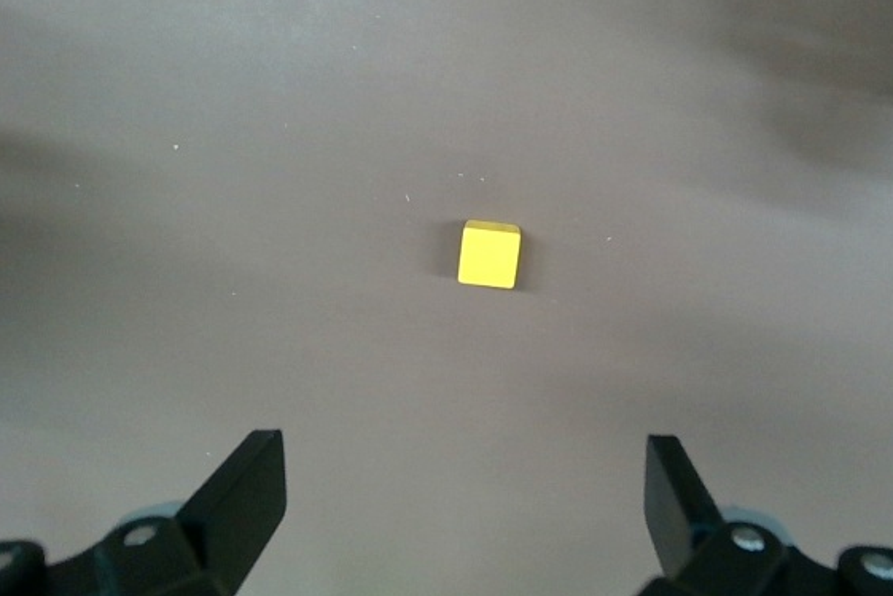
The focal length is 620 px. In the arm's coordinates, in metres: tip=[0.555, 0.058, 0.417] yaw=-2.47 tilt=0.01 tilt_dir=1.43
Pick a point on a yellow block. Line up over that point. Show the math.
Yellow block: at (487, 263)
Going straight down, the gripper lands at: (499, 241)
Gap right in the picture ≈ -0.010 m
Gap up in the picture ≈ -0.020 m
Picture right, in the arm's axes = (cos(yaw), sin(yaw)) = (cos(-2.47), sin(-2.47)) = (-0.783, -0.622)
Picture up, in the arm's axes = (-sin(yaw), cos(yaw)) = (0.622, -0.783)
Move = gap right · picture right + gap up · picture up = -0.010 · (-0.783, -0.622) + (-0.020) · (0.622, -0.783) = (-0.005, 0.022) m
Target = tip + move = (0.555, 0.058) + (-0.005, 0.022) = (0.550, 0.080) m
Length of the move = √((-0.005)² + 0.022²) = 0.023 m
Already lined up (within 0.02 m)? 0.023 ≥ 0.02, so no
